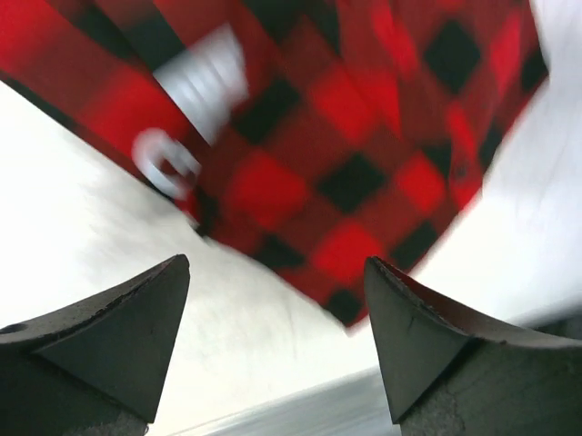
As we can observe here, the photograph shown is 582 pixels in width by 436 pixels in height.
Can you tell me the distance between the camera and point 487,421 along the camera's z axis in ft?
0.201

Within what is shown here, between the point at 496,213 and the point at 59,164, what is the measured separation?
35.2 centimetres

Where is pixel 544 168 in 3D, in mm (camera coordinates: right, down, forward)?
(245, -51, 339)

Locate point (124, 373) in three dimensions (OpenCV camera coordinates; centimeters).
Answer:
(-4.3, 3.9, 9.2)

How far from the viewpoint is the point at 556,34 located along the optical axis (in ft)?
0.971

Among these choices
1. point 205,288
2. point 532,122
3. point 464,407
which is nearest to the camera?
point 464,407

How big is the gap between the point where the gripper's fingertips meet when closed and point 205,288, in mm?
119

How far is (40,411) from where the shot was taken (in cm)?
6.4

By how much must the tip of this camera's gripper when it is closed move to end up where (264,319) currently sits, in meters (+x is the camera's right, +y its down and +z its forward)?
(-0.014, 0.058, 0.127)

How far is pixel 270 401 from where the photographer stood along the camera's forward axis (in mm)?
304

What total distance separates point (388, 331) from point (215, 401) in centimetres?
22.2

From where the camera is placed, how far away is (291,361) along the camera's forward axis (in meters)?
0.298

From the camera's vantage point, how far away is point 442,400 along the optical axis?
2.88 inches

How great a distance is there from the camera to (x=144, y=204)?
22.0 cm

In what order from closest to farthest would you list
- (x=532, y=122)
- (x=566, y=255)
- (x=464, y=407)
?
(x=464, y=407)
(x=532, y=122)
(x=566, y=255)

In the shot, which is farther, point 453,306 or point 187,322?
point 187,322

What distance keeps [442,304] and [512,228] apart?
314 millimetres

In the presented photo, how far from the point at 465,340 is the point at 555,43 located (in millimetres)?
347

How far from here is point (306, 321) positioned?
29.1 centimetres

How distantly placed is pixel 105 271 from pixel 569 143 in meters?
0.418

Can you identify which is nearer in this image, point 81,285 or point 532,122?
point 81,285

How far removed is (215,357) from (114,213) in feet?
0.432

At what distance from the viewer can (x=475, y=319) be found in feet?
0.268

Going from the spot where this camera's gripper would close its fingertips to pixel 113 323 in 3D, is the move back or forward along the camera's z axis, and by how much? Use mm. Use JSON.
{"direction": "back", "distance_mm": 63}

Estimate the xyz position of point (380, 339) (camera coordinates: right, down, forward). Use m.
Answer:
(0.032, 0.040, 0.123)

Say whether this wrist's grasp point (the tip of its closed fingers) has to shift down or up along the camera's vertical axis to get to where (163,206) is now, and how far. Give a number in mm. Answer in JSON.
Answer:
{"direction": "up", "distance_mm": 27}

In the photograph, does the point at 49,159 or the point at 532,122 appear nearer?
the point at 49,159
